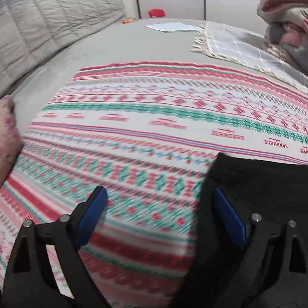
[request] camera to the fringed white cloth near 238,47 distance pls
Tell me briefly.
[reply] Roughly 11.4 in.
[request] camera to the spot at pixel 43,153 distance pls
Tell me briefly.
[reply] Roughly 6.0 in.
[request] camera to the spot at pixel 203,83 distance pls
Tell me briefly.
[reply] Roughly 7.6 in.
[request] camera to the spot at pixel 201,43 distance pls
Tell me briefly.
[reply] Roughly 11.9 in.
